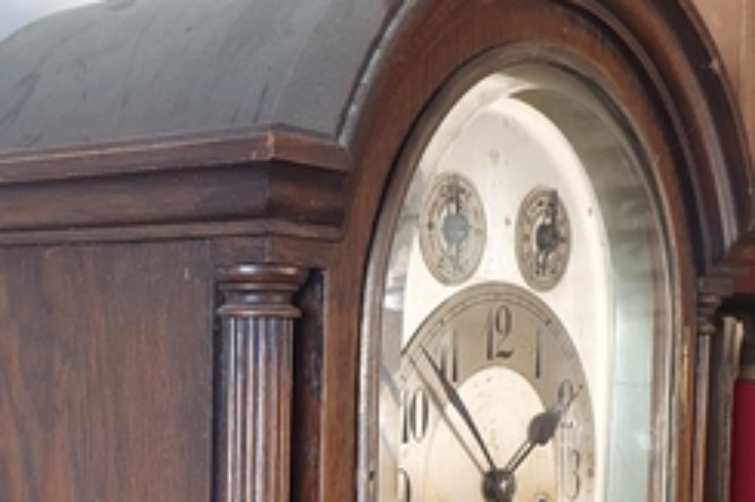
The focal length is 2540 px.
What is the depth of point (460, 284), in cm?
81.8
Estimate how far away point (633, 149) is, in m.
0.86
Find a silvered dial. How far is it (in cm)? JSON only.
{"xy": [491, 481], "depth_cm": 83.7}
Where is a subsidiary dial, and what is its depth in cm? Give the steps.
Position in the image: (451, 229)
Edges: (451, 284), (454, 170)
Size in pixels = sqrt((454 - 451)^2 + (284 - 170)^2) = 114 px
Real size: about 3.6 cm
Distance = focal length * real size / size in pixels = 2540 * 3.6 / 114 = 80.2 cm
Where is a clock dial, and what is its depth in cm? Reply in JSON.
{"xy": [510, 438], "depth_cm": 84.7}
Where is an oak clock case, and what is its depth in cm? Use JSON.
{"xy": [278, 500], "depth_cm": 74.0}
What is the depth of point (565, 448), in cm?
87.4
